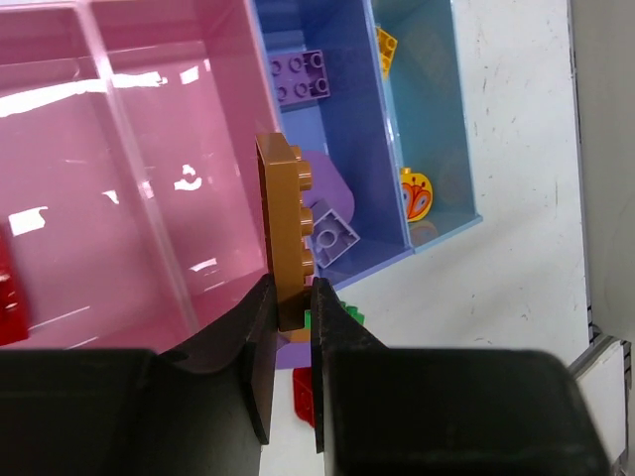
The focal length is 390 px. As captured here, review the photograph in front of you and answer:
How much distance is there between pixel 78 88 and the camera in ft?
0.709

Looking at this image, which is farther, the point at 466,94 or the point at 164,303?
the point at 466,94

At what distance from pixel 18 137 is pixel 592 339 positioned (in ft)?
2.536

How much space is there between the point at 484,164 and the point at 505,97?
77mm

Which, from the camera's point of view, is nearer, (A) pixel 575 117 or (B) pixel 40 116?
(B) pixel 40 116

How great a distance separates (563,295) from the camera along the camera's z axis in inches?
20.62

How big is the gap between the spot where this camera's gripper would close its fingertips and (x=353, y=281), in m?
0.097

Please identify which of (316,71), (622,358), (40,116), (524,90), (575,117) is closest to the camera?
(40,116)

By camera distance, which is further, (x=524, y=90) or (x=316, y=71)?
(x=524, y=90)

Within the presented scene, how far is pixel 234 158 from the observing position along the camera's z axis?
266mm

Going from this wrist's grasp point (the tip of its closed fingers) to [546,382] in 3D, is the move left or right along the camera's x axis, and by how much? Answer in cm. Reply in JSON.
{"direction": "right", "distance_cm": 2.5}

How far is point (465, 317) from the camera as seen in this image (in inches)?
16.58

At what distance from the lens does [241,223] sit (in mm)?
275

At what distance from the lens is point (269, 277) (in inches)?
5.55

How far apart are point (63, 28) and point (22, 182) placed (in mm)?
87

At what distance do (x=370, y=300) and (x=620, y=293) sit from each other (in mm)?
496

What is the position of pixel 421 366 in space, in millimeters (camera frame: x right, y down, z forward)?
(10, 11, 33)

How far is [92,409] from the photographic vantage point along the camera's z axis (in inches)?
1.23

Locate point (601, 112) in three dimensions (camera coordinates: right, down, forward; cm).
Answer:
(40.7, -18.0, 53.7)

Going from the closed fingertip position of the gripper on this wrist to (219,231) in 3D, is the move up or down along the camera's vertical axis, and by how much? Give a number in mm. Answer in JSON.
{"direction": "up", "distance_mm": 24}

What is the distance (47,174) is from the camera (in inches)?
8.41

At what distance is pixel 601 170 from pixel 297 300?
621mm

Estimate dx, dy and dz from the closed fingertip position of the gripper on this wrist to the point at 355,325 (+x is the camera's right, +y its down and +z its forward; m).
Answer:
(0.016, 0.004, -0.055)

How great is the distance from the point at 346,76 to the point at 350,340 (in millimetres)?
215

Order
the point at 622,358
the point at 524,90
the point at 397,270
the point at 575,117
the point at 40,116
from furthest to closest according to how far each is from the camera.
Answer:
the point at 622,358 → the point at 575,117 → the point at 524,90 → the point at 397,270 → the point at 40,116

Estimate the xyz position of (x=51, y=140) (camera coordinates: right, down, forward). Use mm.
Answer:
(-143, -56, 213)

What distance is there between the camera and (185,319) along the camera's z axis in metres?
0.220
